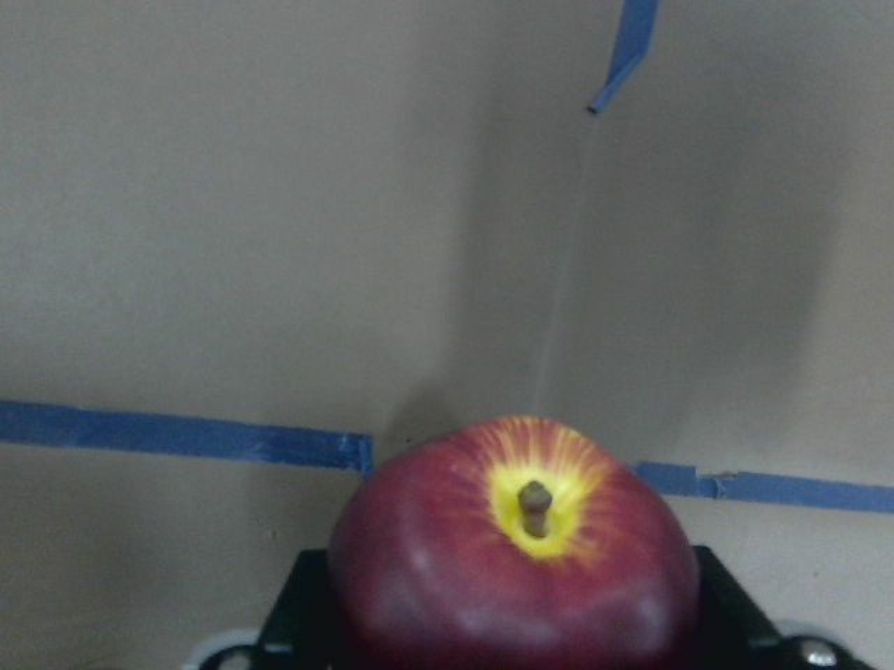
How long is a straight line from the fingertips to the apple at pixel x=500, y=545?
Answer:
The gap is 0.038 meters.
